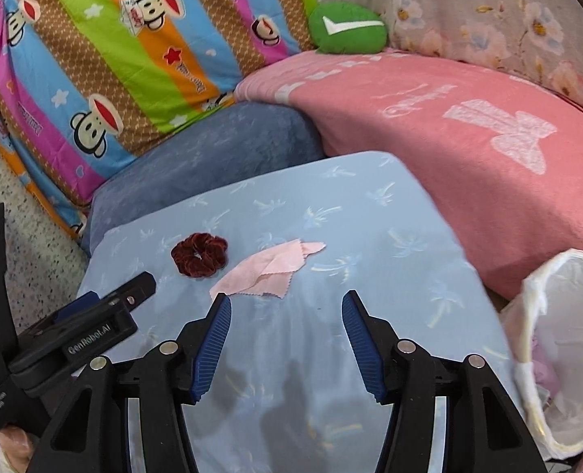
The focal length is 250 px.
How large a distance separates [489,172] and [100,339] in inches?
17.62

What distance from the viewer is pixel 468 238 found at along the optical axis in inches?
14.11

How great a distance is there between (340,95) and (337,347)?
0.530 meters

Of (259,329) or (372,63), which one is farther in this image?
(372,63)

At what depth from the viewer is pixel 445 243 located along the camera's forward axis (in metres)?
0.255

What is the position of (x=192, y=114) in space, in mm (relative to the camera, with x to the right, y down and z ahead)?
(-376, -470, 833)

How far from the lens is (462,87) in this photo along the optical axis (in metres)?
0.440

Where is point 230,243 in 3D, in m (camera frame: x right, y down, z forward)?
(-0.085, 0.010, 0.343)

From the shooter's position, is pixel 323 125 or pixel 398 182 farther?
pixel 323 125

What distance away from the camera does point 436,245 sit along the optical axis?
0.847 ft

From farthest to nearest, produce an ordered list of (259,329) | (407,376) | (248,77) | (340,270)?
1. (248,77)
2. (340,270)
3. (259,329)
4. (407,376)

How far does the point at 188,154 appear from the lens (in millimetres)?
658

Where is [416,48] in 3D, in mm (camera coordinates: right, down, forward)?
(538, -802, 750)

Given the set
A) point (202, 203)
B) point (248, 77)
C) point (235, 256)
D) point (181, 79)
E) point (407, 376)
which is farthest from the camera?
point (248, 77)

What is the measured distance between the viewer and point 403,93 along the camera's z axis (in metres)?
0.461

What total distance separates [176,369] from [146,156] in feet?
3.022

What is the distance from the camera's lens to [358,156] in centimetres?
40.6

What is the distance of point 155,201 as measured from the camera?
1.788ft

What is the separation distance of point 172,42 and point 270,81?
389 millimetres

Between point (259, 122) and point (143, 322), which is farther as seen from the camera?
point (259, 122)

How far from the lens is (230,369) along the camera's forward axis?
0.225 metres

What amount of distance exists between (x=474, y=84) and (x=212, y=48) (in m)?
0.860

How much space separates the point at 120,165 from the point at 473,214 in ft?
3.397
